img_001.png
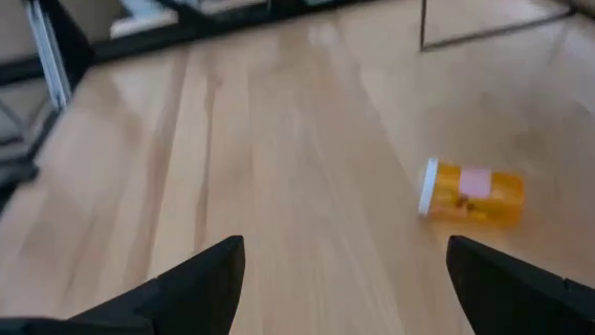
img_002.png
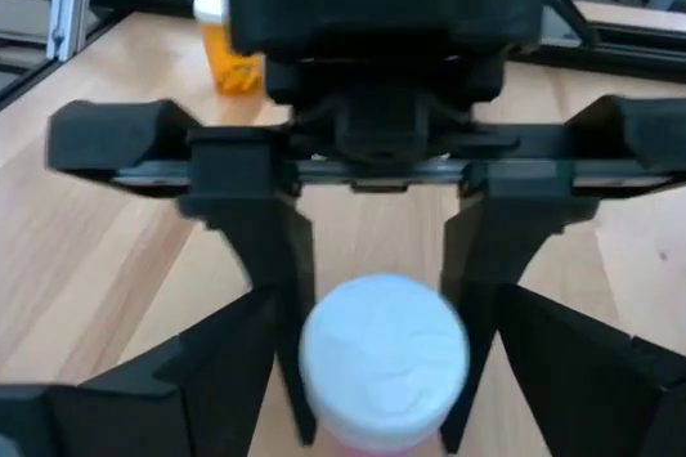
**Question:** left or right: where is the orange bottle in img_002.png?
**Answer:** Left.

